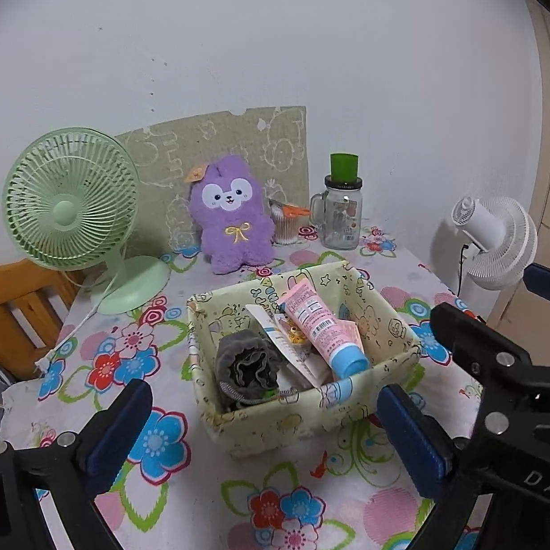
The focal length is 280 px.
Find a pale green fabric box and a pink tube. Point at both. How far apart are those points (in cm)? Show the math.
Pale green fabric box: pixel (276, 423), depth ~ 19.0 cm
Pink tube: pixel (303, 304), depth ~ 28.0 cm
Gap in the image plane ~ 9.4 cm
Depth gap = 28.0 - 19.0 = 9.0 cm
Straight-line distance = sqrt(gap in the image plane**2 + depth gap**2) = sqrt(9.4**2 + 9.0**2) = 13.0 cm
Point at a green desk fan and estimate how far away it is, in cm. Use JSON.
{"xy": [72, 189], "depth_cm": 26.7}
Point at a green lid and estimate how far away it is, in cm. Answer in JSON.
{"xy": [343, 163], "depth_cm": 43.0}
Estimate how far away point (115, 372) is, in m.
0.342
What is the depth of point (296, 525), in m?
0.188
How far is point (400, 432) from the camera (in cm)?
8.6
